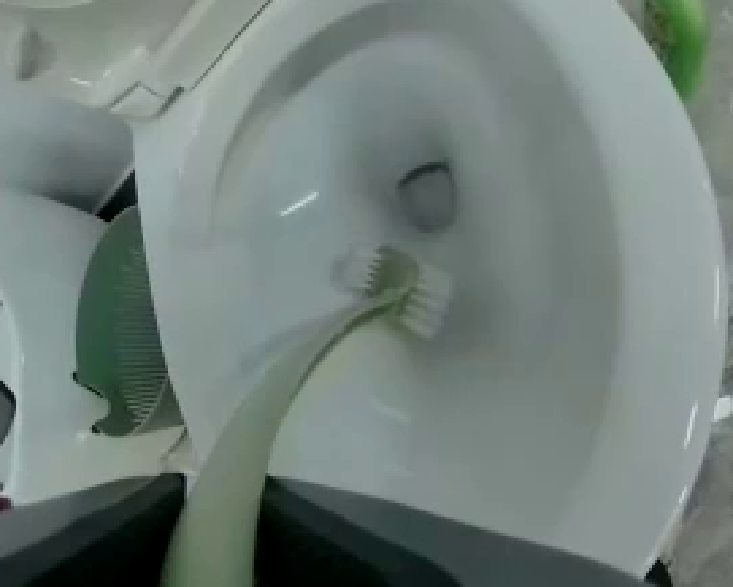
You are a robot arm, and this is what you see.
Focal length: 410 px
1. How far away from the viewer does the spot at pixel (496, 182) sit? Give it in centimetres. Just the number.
37.4
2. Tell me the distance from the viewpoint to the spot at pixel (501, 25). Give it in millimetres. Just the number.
212
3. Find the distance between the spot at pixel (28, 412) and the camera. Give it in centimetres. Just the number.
49.3
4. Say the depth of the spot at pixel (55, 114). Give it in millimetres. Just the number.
682
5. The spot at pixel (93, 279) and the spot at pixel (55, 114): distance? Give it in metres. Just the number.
0.449
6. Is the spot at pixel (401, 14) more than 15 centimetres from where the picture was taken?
yes
